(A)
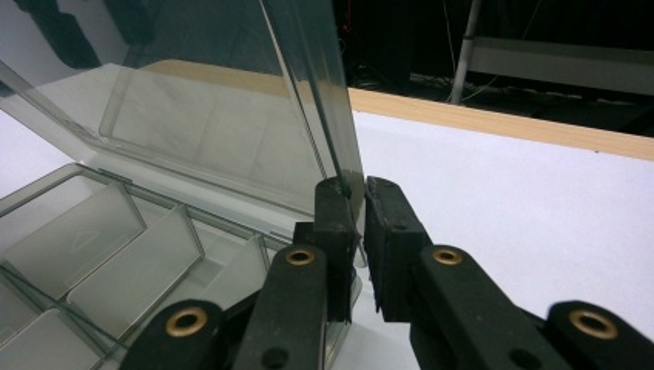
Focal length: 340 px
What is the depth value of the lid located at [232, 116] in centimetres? 11.2
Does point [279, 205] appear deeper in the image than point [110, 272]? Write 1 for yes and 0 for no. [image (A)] 1
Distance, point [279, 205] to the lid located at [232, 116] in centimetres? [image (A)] 7.2
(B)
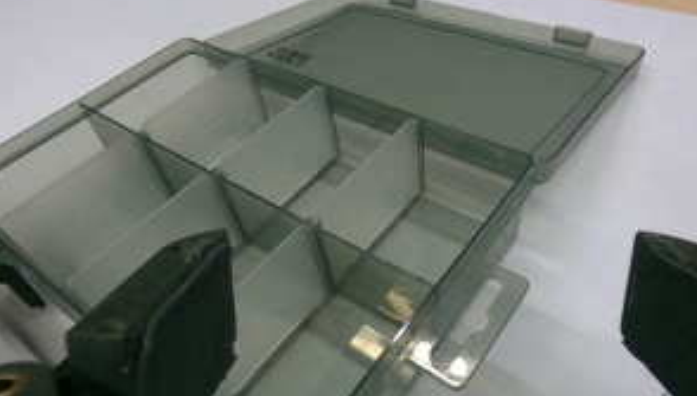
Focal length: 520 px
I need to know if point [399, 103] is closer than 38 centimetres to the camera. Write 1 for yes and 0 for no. 1
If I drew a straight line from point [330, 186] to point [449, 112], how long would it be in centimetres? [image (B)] 7.7
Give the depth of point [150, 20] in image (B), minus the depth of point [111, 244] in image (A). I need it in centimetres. 20.5
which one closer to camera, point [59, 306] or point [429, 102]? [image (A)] point [59, 306]
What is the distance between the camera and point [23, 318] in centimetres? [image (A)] 16.2
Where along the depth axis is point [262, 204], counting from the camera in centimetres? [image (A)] 17.8
